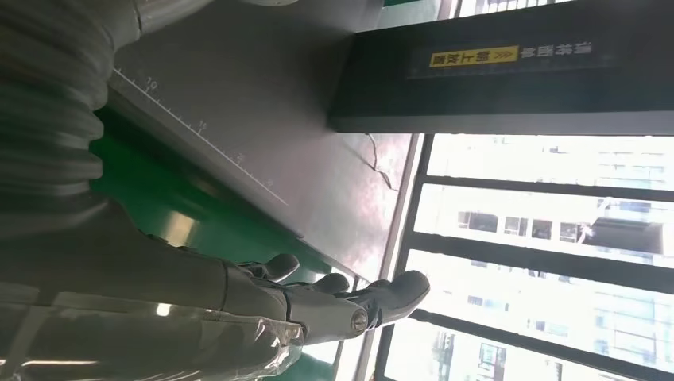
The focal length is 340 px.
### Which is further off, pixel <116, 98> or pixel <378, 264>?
pixel <378, 264>

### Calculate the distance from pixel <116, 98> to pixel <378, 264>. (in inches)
23.3

